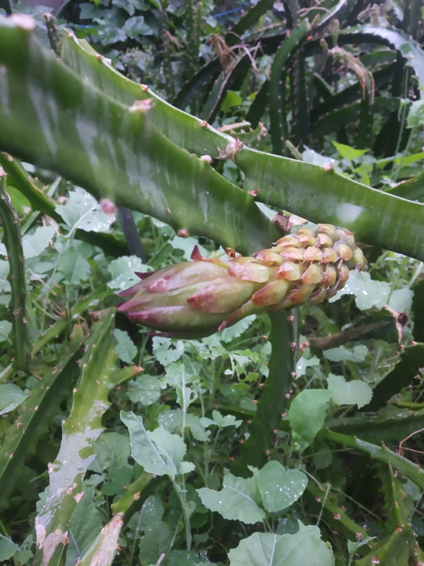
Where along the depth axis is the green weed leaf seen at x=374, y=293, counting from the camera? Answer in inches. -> 17.3 inches
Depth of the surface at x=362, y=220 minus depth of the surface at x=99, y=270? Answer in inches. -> -12.6 inches
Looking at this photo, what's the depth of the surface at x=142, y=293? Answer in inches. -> 8.4 inches
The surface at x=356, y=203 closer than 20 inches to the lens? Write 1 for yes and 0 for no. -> 1
